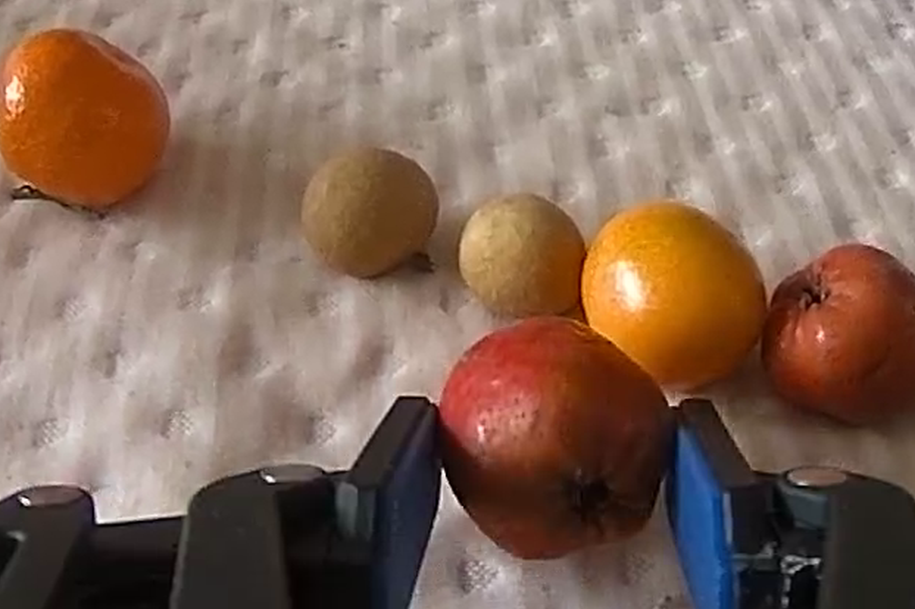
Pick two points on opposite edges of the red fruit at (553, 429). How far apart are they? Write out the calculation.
Physical size ≈ 3.2 cm
Endpoints: (524, 322), (586, 546)
Apparent size = √((586 - 524)² + (546 - 322)²) = 232 px
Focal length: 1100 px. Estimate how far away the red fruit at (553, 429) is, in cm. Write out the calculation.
Depth = focal length × physical size / apparent size = 1100 × 3.2 / 232 = 15.2 cm
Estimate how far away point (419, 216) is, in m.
0.211
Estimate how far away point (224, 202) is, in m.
0.227
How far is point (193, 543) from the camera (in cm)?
8.9
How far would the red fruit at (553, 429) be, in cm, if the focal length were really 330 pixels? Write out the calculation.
Depth = focal length × physical size / apparent size = 330 × 3.2 / 232 = 4.6 cm
